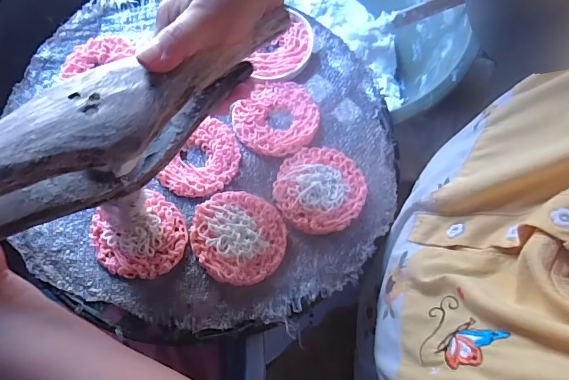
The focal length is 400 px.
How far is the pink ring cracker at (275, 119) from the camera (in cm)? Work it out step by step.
Endpoints: (230, 119), (320, 119)
Actual size ≈ 8.4 cm
Apparent size = 320 - 230 = 90 px
Depth = focal length · actual size / apparent size = 400 · 8.4 / 90 = 37.3 cm
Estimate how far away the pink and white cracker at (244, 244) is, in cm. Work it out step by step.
Endpoints: (189, 238), (287, 238)
Actual size ≈ 8.2 cm
Apparent size = 287 - 189 = 98 px
Depth = focal length · actual size / apparent size = 400 · 8.2 / 98 = 33.5 cm
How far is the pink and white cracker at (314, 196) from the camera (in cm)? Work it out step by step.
Endpoints: (272, 191), (367, 191)
Actual size ≈ 8.4 cm
Apparent size = 367 - 272 = 95 px
Depth = focal length · actual size / apparent size = 400 · 8.4 / 95 = 35.4 cm
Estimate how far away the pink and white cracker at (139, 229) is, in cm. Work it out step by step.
Endpoints: (90, 234), (188, 234)
Actual size ≈ 8.1 cm
Apparent size = 188 - 90 = 98 px
Depth = focal length · actual size / apparent size = 400 · 8.1 / 98 = 33.1 cm
